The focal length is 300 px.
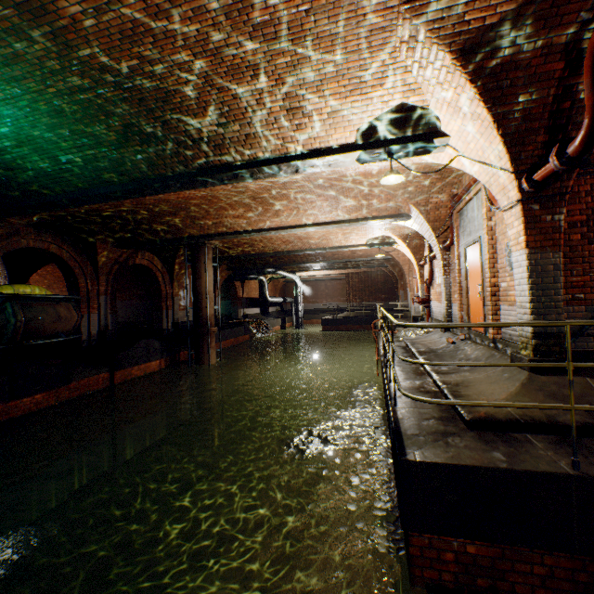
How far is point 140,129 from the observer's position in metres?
5.14

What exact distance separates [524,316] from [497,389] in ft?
4.12

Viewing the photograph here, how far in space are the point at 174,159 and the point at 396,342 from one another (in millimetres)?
9015

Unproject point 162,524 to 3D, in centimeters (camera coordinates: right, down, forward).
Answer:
(-421, 716, 933)

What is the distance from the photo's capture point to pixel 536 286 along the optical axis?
447 cm

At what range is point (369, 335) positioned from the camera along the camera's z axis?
2733 centimetres

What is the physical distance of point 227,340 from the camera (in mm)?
19984

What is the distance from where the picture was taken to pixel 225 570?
7.81 metres

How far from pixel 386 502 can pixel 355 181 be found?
7092 millimetres

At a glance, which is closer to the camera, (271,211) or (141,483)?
(271,211)

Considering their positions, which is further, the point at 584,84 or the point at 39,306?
the point at 39,306

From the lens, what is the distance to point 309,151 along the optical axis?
5.63 meters

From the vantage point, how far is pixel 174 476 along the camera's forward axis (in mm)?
11641

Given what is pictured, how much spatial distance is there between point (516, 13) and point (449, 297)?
7.56 metres

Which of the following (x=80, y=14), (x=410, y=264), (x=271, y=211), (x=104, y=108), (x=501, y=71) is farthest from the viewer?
(x=410, y=264)

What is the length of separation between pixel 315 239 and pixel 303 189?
6.36m

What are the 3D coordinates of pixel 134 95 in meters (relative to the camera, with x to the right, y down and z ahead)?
(-2.42, -3.00, 4.41)

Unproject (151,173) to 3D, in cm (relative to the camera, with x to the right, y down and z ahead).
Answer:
(-309, -264, 632)

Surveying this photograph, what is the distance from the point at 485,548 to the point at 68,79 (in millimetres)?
7379

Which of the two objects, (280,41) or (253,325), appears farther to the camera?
(253,325)

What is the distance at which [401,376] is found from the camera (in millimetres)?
6051

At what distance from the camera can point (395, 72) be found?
162 inches

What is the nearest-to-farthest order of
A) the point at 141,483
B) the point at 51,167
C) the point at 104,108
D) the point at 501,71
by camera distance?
the point at 501,71
the point at 104,108
the point at 51,167
the point at 141,483
